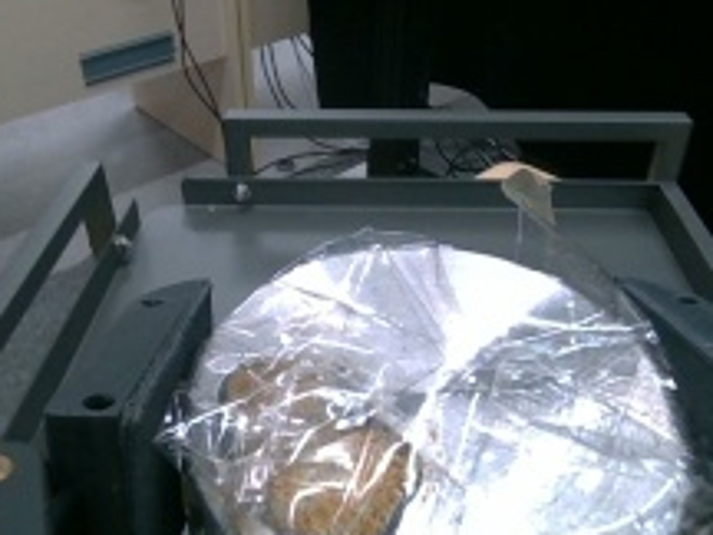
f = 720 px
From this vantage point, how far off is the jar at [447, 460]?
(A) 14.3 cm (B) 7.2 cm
B

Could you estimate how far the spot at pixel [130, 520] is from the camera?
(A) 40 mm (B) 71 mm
B

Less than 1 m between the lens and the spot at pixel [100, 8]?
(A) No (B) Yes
A

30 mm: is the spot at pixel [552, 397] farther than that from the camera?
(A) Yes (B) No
A

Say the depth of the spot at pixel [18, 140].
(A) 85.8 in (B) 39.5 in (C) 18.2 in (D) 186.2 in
A

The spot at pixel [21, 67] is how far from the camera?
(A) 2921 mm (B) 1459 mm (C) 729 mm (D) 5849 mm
B

